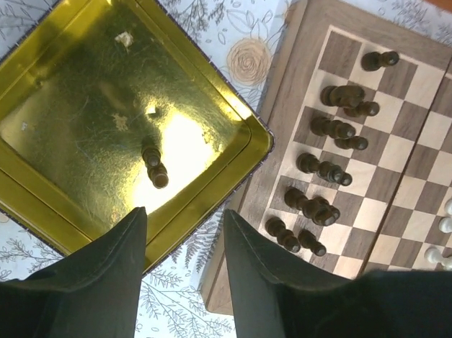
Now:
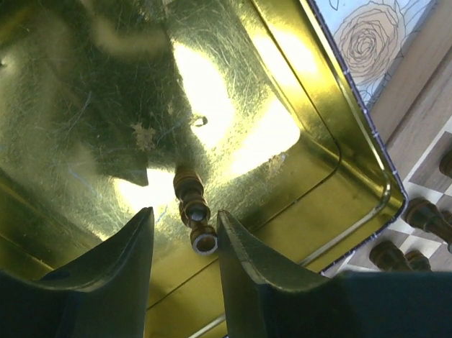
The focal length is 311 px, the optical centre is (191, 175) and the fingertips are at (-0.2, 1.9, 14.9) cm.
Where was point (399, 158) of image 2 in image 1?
[280, 125]
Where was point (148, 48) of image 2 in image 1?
[119, 69]
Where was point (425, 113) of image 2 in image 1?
[287, 95]
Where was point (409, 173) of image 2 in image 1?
[291, 135]
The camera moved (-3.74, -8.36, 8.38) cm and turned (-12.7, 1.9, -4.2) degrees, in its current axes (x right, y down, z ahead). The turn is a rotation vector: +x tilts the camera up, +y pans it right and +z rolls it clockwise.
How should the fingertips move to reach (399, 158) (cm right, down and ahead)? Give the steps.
Match in image 1: (280, 125)
Lens distortion: small
Corrected for the turn = (280, 125) rotated by (12.7, -1.9, 4.2) degrees = (280, 58)
Disparity in x = 280 - 399 = -119 px
Pixels from centre = 280 - 191 = 89 px
Depth = (focal length × move right - pixels from centre × move ahead) / disparity = (311 × (-3.74) - 89 × 8.38) / (-119) = (-1163.14 - 745.82) / (-119) = -1908.96 / (-119) = 16.0 cm
Right of the camera = (x - centre x) × depth / focal length = (399 - 191) × 16.0 / 311 = 10.7 cm
Down from the camera = (y - centre y) × depth / focal length = (158 - 175) × 16.0 / 311 = -0.9 cm
From the fingertips = (right, down, depth) - fingertips = (10.7, -0.9, 16.0) - (-0.2, 1.9, 14.9) = (10.9, -2.8, 1.1) cm
Between the fingers? no
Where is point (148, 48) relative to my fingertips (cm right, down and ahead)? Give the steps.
Match in image 1: (119, 69)
Lens distortion: small
Corrected for the turn = (119, 69) rotated by (12.7, -1.9, 4.2) degrees = (111, -23)
Disparity in y = -23 - 48 = -71 px
Pixels from centre = -23 - 175 = -198 px
Depth = (focal length × move down - pixels from centre × move ahead) / disparity = (311 × (-8.36) - (-198) × 8.38) / (-71) = (-2599.96 - (-1659.24)) / (-71) = -940.72 / (-71) = 13.2 cm
Right of the camera = (x - centre x) × depth / focal length = (148 - 191) × 13.2 / 311 = -1.8 cm
Down from the camera = (y - centre y) × depth / focal length = (48 - 175) × 13.2 / 311 = -5.4 cm
From the fingertips = (right, down, depth) - fingertips = (-1.8, -5.4, 13.2) - (-0.2, 1.9, 14.9) = (-1.6, -7.3, -1.7) cm
Between the fingers? no
